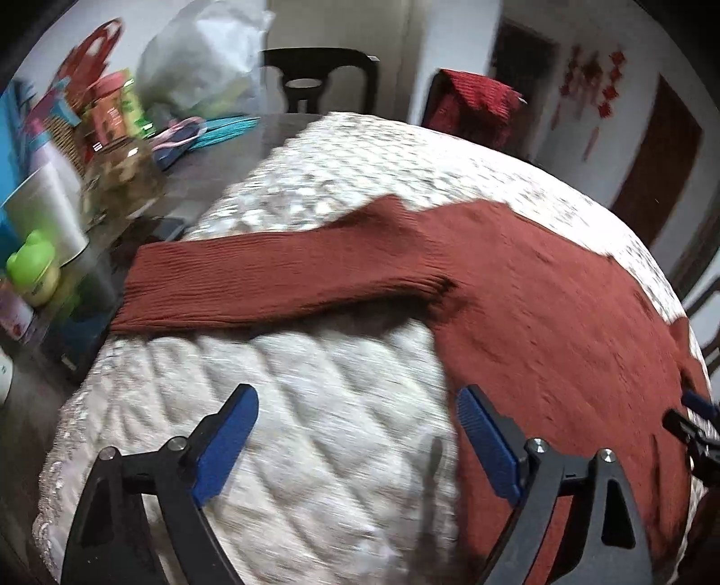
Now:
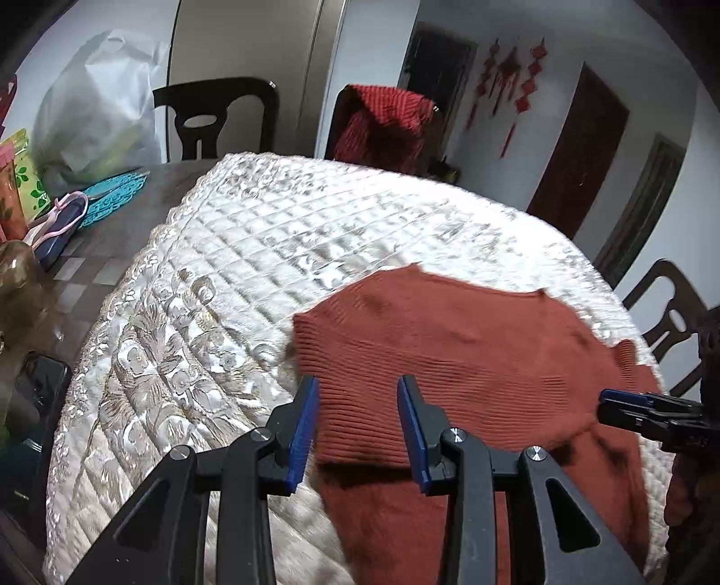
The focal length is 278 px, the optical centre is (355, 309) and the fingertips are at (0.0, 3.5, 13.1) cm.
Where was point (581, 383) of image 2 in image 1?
[641, 335]
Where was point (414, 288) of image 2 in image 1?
[506, 218]
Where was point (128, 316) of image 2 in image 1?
[257, 195]
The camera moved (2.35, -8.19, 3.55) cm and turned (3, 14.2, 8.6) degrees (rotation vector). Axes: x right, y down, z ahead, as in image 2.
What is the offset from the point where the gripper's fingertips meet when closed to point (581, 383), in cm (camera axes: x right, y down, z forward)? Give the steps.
Same point in image 1: (641, 335)
Lens distortion: too large to triangulate
Depth by eye ≈ 21.0 cm
Right of the camera ≈ 23.5 cm
Down from the camera ≈ 7.7 cm
Offset = (right, down, depth) − fingertips = (23.5, 7.7, 21.0) − (0.0, 3.5, 13.1) = (23.5, 4.2, 7.9) cm
Would closing now pinch that exact spot? no
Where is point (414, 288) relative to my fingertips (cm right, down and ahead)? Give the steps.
Same point in image 1: (506, 218)
Lens distortion: too large to triangulate
Depth by eye ≈ 24.9 cm
Right of the camera = (x − centre x) × depth / focal length = (414 − 355) × 24.9 / 278 = 5.3 cm
Down from the camera = (y − centre y) × depth / focal length = (288 − 309) × 24.9 / 278 = -1.9 cm
Offset = (right, down, depth) − fingertips = (5.3, -1.9, 24.9) − (0.0, 3.5, 13.1) = (5.3, -5.4, 11.8) cm
Would closing now pinch that exact spot? no
